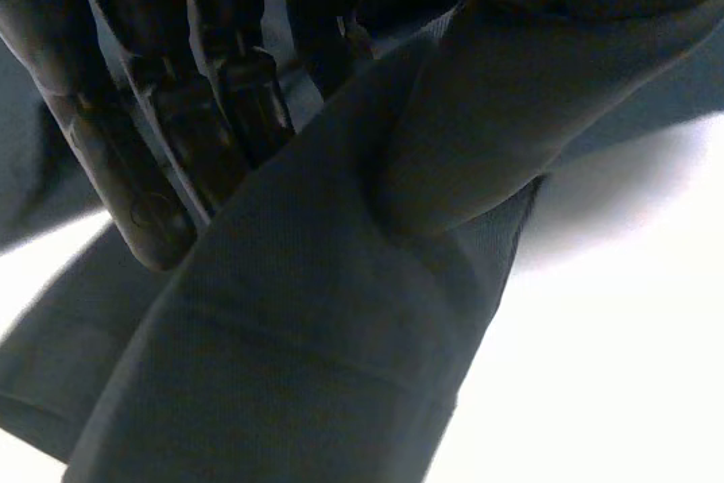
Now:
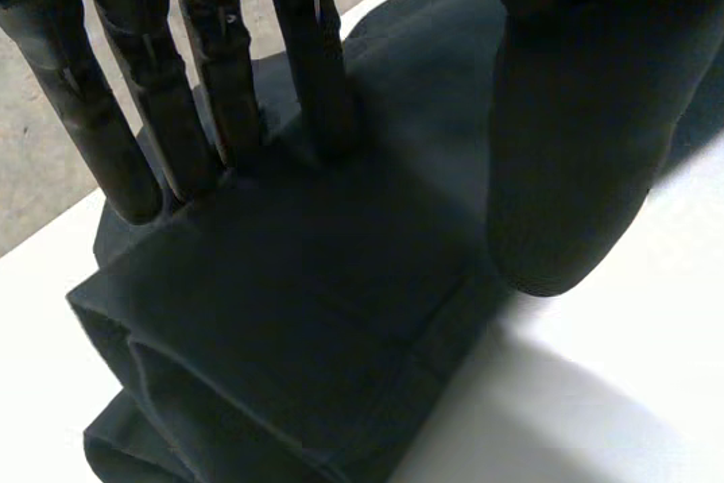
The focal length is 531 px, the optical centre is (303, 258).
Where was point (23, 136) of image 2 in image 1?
out of view
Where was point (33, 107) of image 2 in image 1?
out of view
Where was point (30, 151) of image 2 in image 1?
out of view
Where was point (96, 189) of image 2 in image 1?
out of view
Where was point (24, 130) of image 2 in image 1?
out of view
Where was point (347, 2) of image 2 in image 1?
out of view
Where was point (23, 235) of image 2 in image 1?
out of view
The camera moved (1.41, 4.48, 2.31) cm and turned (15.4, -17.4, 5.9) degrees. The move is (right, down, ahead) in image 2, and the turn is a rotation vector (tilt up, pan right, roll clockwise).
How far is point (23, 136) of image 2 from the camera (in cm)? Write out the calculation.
Match in image 1: out of view, so can't triangulate
Estimated depth ≈ 60.6 cm
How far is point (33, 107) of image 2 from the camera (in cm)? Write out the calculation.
Match in image 1: out of view, so can't triangulate
Estimated depth ≈ 60.3 cm
